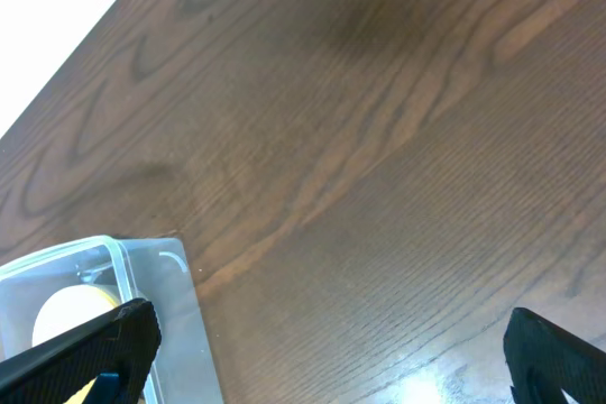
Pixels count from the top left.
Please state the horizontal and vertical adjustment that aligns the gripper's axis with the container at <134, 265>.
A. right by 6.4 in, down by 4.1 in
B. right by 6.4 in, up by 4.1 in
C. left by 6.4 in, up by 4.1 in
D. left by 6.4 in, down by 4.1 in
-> D
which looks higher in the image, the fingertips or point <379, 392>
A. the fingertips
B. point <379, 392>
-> A
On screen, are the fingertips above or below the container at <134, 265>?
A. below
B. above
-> A
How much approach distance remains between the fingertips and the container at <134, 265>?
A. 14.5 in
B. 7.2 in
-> B
